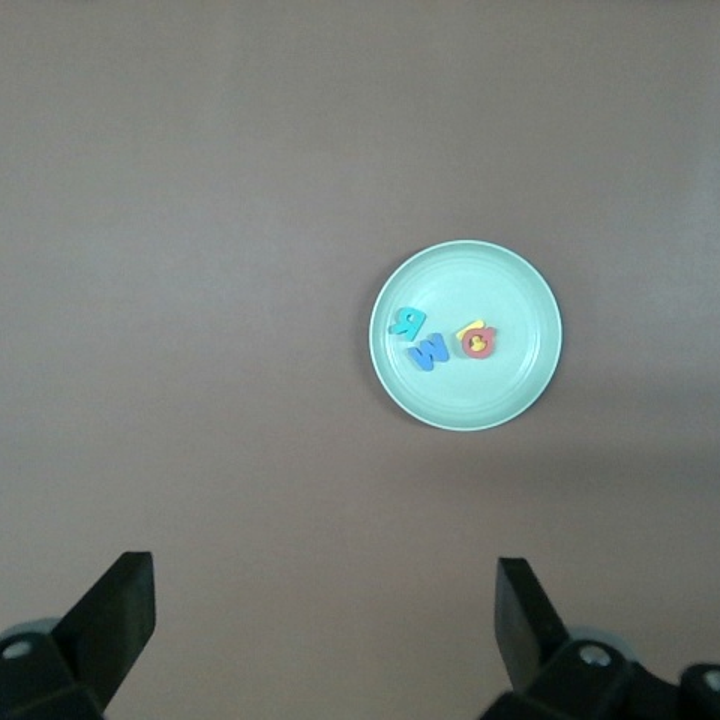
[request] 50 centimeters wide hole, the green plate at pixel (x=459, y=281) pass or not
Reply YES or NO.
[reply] YES
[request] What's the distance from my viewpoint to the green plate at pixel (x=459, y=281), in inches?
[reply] 24.7 inches
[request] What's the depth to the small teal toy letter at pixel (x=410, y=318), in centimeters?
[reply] 62.8 centimeters
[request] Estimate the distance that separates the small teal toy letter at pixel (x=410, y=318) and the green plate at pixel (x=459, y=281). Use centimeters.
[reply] 6.7 centimeters
